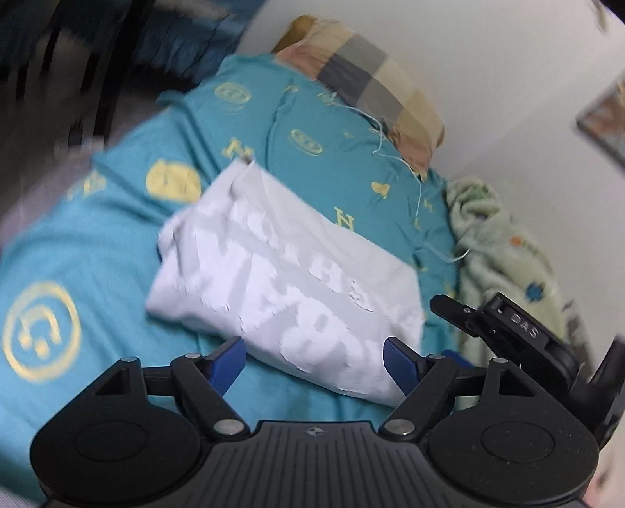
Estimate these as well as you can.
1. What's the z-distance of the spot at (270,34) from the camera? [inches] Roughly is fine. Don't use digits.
Thirty-eight inches.
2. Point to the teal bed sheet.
(98,242)
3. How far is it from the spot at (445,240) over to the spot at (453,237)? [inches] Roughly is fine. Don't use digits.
Three inches.
